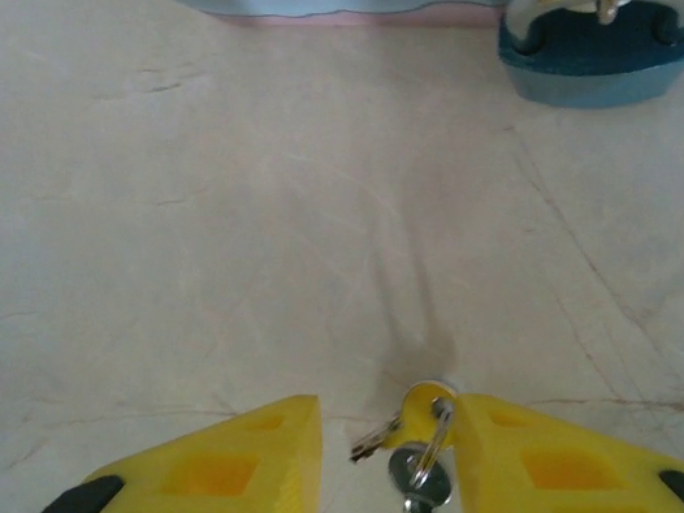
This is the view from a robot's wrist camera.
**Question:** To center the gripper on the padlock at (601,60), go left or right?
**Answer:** right

